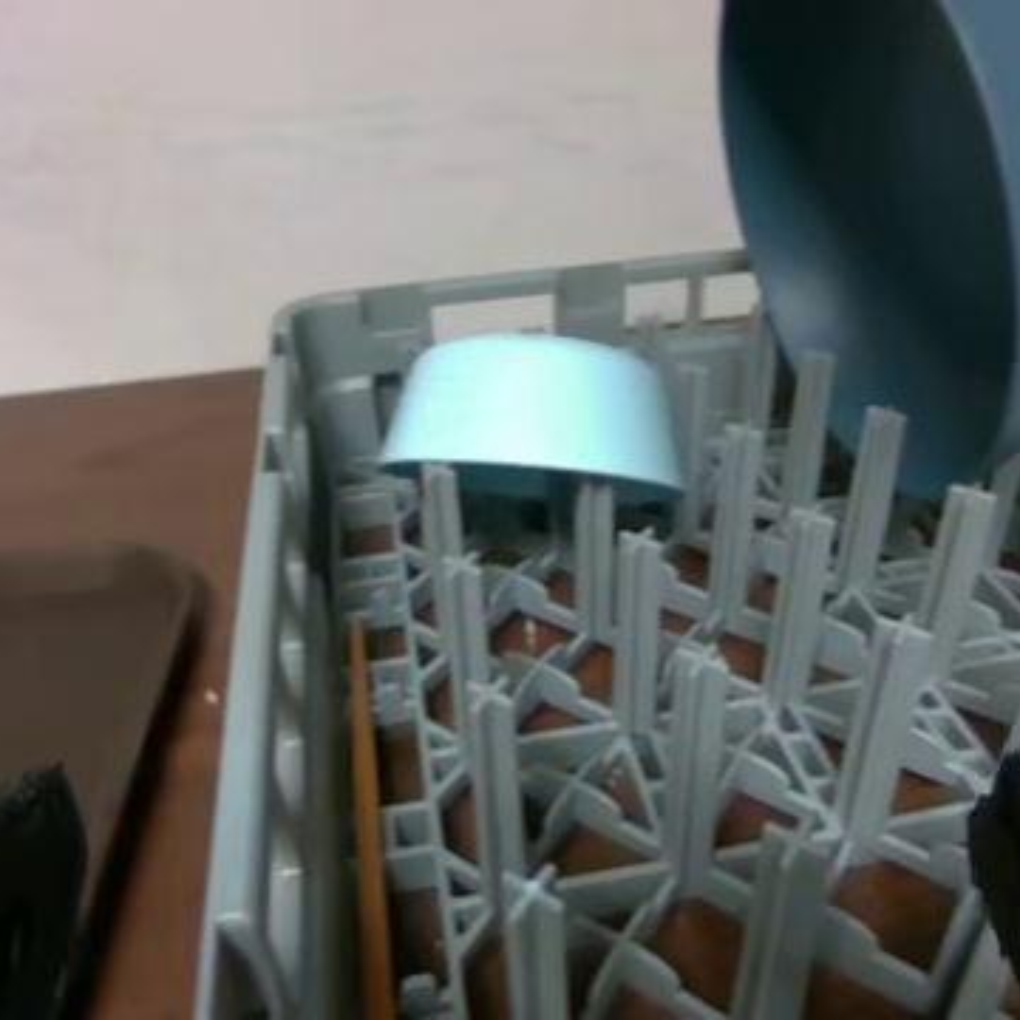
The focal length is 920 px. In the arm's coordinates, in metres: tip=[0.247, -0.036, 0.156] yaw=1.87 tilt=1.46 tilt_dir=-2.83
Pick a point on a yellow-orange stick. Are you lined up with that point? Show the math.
Yellow-orange stick: pixel (369, 823)
Going straight down, the gripper lands: below the picture
Gap right in the picture ≈ -0.053 m
Gap up in the picture ≈ 0.118 m
Picture right, in the arm's axes = (cos(yaw), sin(yaw)) = (cos(1.87), sin(1.87)) = (-0.295, 0.956)
Picture up, in the arm's axes = (-sin(yaw), cos(yaw)) = (-0.956, -0.295)
Move = gap right · picture right + gap up · picture up = -0.053 · (-0.295, 0.956) + 0.118 · (-0.956, -0.295) = (-0.097, -0.085) m
Target = tip + move = (0.247, -0.036) + (-0.097, -0.085) = (0.150, -0.121) m
Distance to move = √((-0.097)² + (-0.085)²) = 0.129 m
Lined up (within 0.02 m)? 0.129 ≥ 0.02, so no
